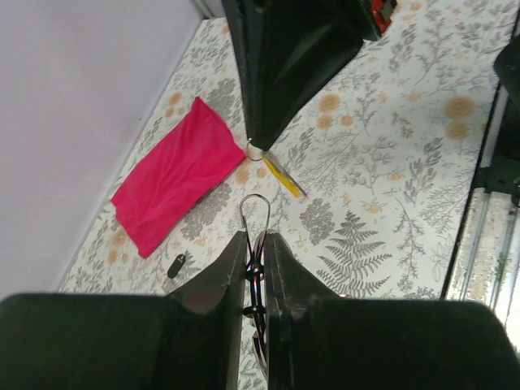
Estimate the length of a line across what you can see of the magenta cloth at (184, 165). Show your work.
Physical size ≈ 29.5 cm
Edge pixels: (125, 229), (224, 123)
Apparent size = √((224 − 125)² + (229 − 123)²) = 145 px
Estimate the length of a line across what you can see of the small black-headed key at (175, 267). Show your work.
Physical size ≈ 4.9 cm
Edge pixels: (169, 277), (184, 254)
Apparent size = √((184 − 169)² + (277 − 254)²) = 27 px
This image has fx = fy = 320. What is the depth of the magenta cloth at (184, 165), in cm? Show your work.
Distance = focal length × physical size ÷ apparent size = 320 × 29.5 ÷ 145 = 65.1 cm
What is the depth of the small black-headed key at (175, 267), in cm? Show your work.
Distance = focal length × physical size ÷ apparent size = 320 × 4.9 ÷ 27 = 58.1 cm
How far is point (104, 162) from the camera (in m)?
0.76
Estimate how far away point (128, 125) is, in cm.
78.9
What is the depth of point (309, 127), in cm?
56.5
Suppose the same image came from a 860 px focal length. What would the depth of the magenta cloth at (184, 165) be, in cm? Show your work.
Distance = focal length × physical size ÷ apparent size = 860 × 29.5 ÷ 145 = 175.0 cm
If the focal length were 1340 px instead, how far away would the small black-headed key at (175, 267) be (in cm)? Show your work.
Distance = focal length × physical size ÷ apparent size = 1340 × 4.9 ÷ 27 = 243.2 cm
